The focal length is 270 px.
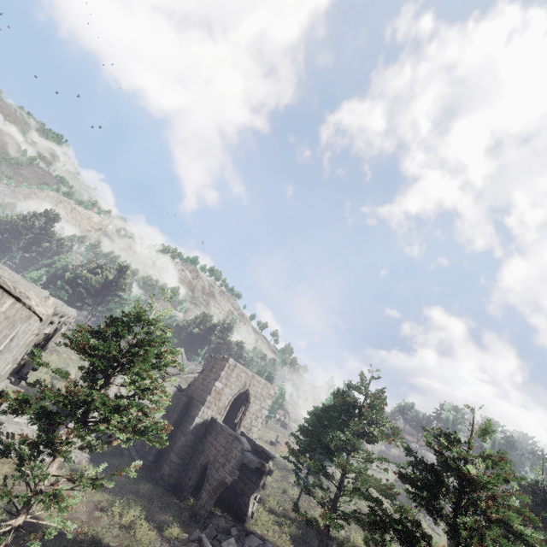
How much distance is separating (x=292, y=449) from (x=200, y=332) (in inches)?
1823

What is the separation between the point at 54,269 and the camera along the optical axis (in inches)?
2207

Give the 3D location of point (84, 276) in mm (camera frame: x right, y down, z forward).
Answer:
(-29223, 462, 42219)

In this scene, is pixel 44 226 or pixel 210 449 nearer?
pixel 210 449

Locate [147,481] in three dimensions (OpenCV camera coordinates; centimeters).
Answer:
(-888, 1466, 1927)

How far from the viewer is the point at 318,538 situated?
1953 cm

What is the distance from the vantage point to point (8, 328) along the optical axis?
7531 mm

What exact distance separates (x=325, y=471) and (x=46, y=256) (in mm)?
77434

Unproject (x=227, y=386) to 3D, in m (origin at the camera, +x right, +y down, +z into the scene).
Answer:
(-3.88, 9.62, 23.23)

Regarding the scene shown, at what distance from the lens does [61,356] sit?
111ft

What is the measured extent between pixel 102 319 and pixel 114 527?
1879 inches

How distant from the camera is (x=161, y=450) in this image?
22.1 metres

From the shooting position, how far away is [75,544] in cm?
1106

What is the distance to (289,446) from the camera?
1612 cm

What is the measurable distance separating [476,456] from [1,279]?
51.3ft

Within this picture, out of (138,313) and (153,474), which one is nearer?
(138,313)

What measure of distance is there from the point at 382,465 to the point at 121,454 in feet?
182

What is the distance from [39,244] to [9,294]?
5741cm

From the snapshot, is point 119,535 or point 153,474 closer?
point 119,535

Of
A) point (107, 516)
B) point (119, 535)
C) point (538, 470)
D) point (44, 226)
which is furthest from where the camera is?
point (44, 226)

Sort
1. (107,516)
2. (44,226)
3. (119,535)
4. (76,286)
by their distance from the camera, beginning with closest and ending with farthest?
1. (119,535)
2. (107,516)
3. (76,286)
4. (44,226)

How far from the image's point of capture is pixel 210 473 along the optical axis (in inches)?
704

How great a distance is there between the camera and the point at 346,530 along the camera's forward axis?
893 inches
